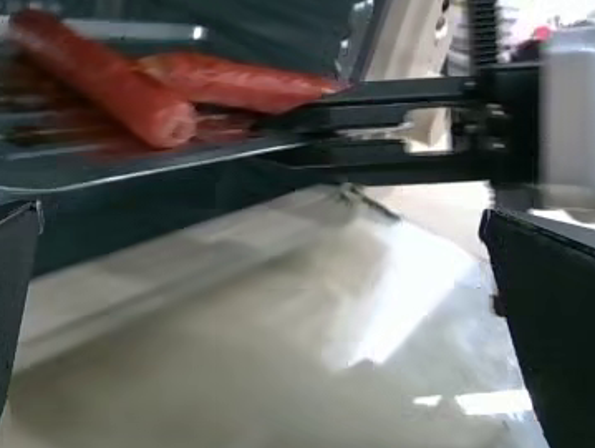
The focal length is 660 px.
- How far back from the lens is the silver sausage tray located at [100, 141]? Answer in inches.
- Looks like 7.7in.
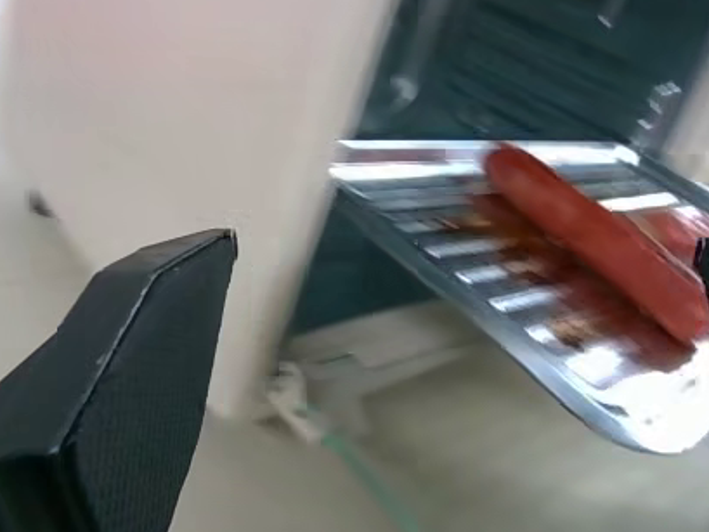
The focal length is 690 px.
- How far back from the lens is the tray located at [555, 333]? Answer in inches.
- Looks like 7.5in.
